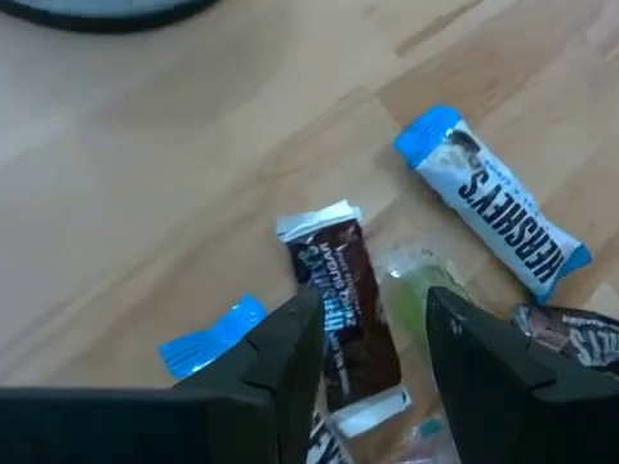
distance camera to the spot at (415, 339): 15.3 cm
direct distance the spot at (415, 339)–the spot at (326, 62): 11.4 cm
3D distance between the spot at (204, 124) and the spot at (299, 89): 3.9 cm
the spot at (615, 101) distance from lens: 19.6 cm
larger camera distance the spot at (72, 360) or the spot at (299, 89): The spot at (299, 89)
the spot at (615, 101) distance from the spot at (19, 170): 25.5 cm
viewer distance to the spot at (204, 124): 15.3 cm
